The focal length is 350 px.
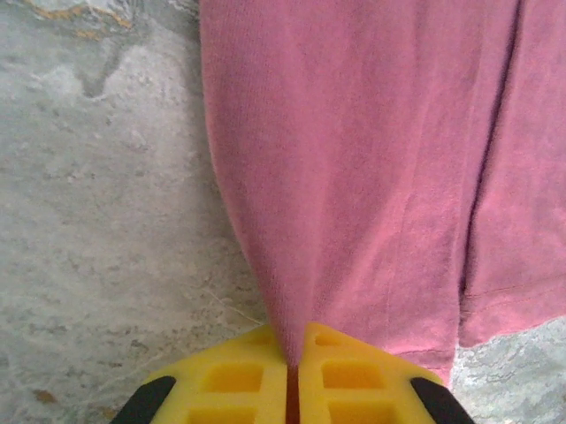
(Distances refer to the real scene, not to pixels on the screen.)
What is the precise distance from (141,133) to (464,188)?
4.44 inches

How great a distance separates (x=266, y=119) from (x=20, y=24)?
0.157 feet

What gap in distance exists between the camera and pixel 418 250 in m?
0.12

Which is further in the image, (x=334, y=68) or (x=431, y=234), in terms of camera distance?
(x=431, y=234)

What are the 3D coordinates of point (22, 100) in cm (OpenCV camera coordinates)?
(-4.7, -2.0, 6.1)

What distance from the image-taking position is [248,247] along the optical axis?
0.08 metres

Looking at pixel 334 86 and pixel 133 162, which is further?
pixel 334 86

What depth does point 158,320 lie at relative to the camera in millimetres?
80

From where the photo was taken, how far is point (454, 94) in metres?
0.12

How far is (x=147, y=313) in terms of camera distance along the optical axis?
0.257ft

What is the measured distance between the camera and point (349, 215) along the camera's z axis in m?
0.10

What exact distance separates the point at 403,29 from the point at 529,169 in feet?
0.30

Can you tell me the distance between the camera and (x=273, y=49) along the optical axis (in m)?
0.08

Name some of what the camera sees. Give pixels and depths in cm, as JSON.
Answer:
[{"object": "maroon shirt", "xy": [354, 177], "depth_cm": 10.1}]

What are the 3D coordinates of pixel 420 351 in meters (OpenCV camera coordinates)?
(0.049, 0.051, 0.127)

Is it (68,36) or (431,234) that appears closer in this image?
(68,36)

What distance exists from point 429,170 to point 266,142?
0.209 feet

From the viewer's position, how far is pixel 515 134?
5.47 inches
